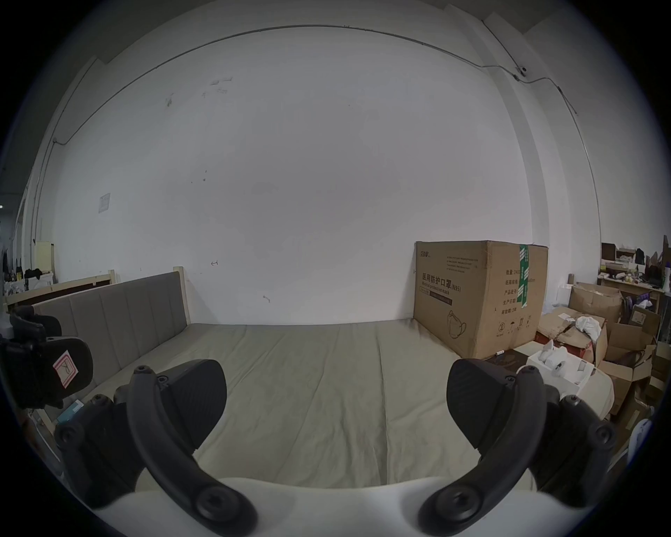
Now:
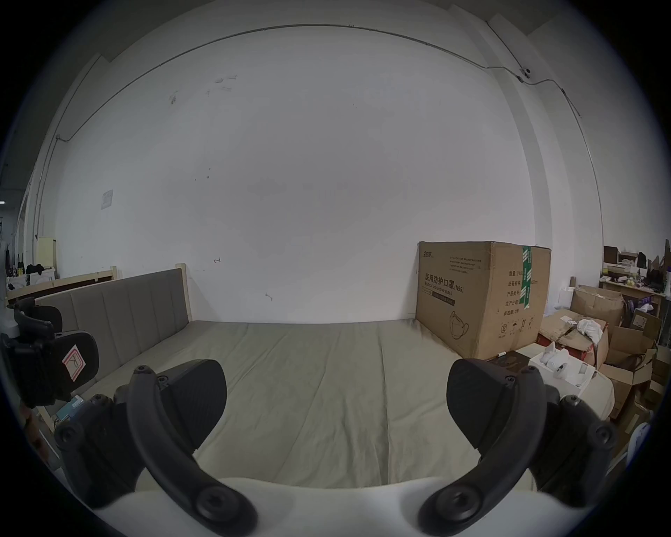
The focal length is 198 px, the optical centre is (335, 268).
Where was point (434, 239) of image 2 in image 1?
[431, 239]
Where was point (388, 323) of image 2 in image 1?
[386, 323]
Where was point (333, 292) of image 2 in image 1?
[331, 293]
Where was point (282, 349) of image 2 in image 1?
[281, 350]
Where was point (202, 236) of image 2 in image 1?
[199, 238]
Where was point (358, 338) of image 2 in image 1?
[356, 339]
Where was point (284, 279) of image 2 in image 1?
[281, 281]
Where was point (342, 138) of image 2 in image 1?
[338, 139]
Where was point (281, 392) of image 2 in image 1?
[279, 394]
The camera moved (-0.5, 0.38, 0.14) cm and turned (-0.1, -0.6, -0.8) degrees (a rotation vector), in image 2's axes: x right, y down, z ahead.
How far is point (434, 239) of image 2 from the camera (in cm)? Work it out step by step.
In image 1: (431, 239)
Lens distortion: too large to triangulate
Depth by eye ≈ 116.4 cm
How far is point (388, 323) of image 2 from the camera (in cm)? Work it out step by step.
In image 1: (386, 323)
Lens distortion: small
Without the rotation = (386, 323) rotated by (0.1, 0.6, 0.8) degrees = (387, 324)
Parallax in x = 387 - 388 = -1 px, too small to triangulate
Depth by eye ≈ 113.7 cm
